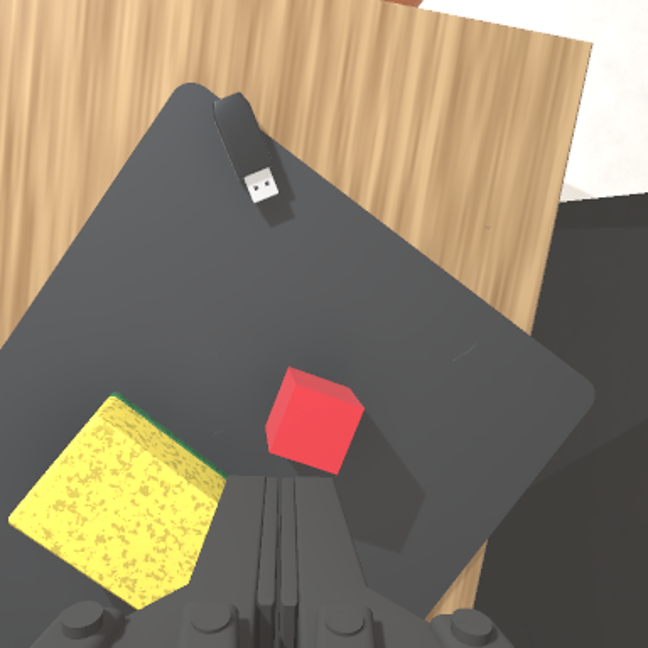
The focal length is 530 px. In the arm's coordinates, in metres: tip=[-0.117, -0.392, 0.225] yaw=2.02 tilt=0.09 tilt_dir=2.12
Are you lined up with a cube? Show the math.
Cube: at (313, 421)
Going straight down, the gripper lands at: (255, 349)
Gap right in the picture ≈ 0.025 m
Gap up in the picture ≈ -0.024 m
Picture right, in the arm's axes = (cos(yaw), sin(yaw)) = (cos(2.02), sin(2.02)) = (-0.434, 0.901)
Picture up, in the arm's axes = (-sin(yaw), cos(yaw)) = (-0.901, -0.434)
Move = gap right * picture right + gap up * picture up = 0.025 * (-0.434, 0.901) + (-0.024) * (-0.901, -0.434) = (0.011, 0.033) m
New position = tip + move = (-0.117, -0.392) + (0.011, 0.033) = (-0.106, -0.359) m
Distance to move = sqrt(0.011^2 + 0.033^2) = 0.035 m
Lined up (within 0.02 m)? 0.035 >= 0.02, so no
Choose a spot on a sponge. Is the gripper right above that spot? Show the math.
Sponge: at (125, 503)
Going straight down, the gripper lands at: (255, 349)
Gap right in the picture ≈ -0.054 m
Gap up in the picture ≈ -0.057 m
Picture right, in the arm's axes = (cos(yaw), sin(yaw)) = (cos(2.02), sin(2.02)) = (-0.434, 0.901)
Picture up, in the arm's axes = (-sin(yaw), cos(yaw)) = (-0.901, -0.434)
Move = gap right * picture right + gap up * picture up = -0.054 * (-0.434, 0.901) + (-0.057) * (-0.901, -0.434) = (0.075, -0.024) m
New position = tip + move = (-0.117, -0.392) + (0.075, -0.024) = (-0.042, -0.416) m
Distance to move = sqrt(0.075^2 + (-0.024)^2) = 0.079 m
Lined up (within 0.02 m)? 0.079 >= 0.02, so no
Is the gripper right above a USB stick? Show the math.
USB stick: at (245, 145)
Going straight down, the gripper lands at: (255, 349)
Gap right in the picture ≈ -0.004 m
Gap up in the picture ≈ 0.092 m
Picture right, in the arm's axes = (cos(yaw), sin(yaw)) = (cos(2.02), sin(2.02)) = (-0.434, 0.901)
Picture up, in the arm's axes = (-sin(yaw), cos(yaw)) = (-0.901, -0.434)
Move = gap right * picture right + gap up * picture up = -0.004 * (-0.434, 0.901) + 0.092 * (-0.901, -0.434) = (-0.081, -0.044) m
New position = tip + move = (-0.117, -0.392) + (-0.081, -0.044) = (-0.198, -0.436) m
Distance to move = sqrt((-0.081)^2 + (-0.044)^2) = 0.092 m
Lined up (within 0.02 m)? 0.092 >= 0.02, so no
